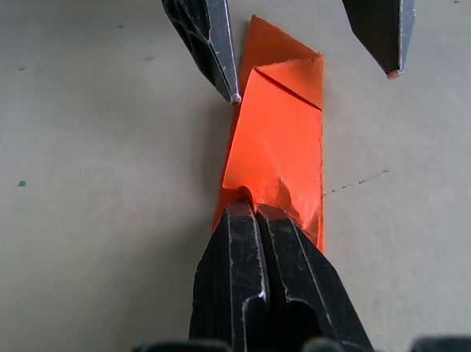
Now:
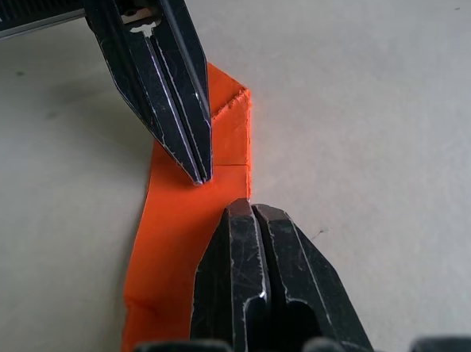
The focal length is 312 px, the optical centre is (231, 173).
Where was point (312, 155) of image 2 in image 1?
[376, 114]
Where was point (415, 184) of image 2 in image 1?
[466, 147]
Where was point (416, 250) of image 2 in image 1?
[465, 195]
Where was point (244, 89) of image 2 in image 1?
[318, 56]
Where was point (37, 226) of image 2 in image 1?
[138, 138]
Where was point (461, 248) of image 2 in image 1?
out of view
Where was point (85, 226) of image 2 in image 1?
[179, 142]
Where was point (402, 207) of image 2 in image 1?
[453, 162]
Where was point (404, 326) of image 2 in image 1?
[454, 248]
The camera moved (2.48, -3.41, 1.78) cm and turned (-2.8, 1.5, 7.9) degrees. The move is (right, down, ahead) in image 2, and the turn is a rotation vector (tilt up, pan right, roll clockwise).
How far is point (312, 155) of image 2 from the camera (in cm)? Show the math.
Same point in image 1: (376, 114)
Lens distortion: small
Corrected for the turn = (376, 114) rotated by (2.8, -1.5, -7.9) degrees = (357, 80)
Shift in y = 80 - 155 = -75 px
Pixels from centre = 80 - 173 = -93 px
Depth = (focal length * move down - pixels from centre * move ahead) / shift = (312 * (-3.41) - (-93) * 1.78) / (-75) = (-1063.92 - (-165.54)) / (-75) = -898.38 / (-75) = 12.0 cm
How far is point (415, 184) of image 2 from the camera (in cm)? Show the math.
Same point in image 1: (466, 147)
Lens distortion: small
Corrected for the turn = (466, 147) rotated by (2.8, -1.5, -7.9) degrees = (448, 101)
Shift in y = 101 - 184 = -83 px
Pixels from centre = 101 - 173 = -72 px
Depth = (focal length * move down - pixels from centre * move ahead) / shift = (312 * (-3.41) - (-72) * 1.78) / (-83) = (-1063.92 - (-128.16)) / (-83) = -935.76 / (-83) = 11.3 cm
